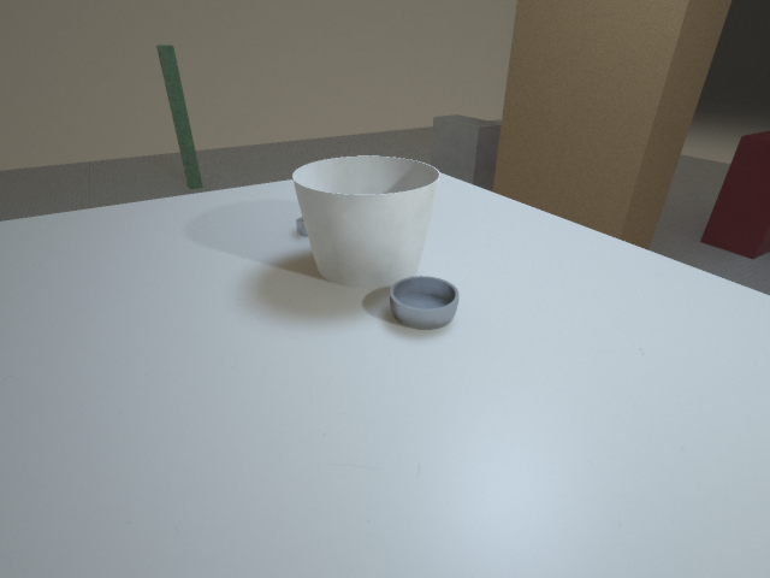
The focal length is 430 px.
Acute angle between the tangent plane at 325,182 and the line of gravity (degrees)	8
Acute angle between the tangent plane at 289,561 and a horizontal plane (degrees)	0
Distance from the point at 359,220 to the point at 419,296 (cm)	9
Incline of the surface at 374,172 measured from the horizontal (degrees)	82
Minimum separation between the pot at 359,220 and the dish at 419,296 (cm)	2
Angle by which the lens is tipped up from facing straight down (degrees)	60
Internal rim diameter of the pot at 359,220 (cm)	15
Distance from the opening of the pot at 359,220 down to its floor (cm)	10
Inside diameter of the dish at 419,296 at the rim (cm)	6
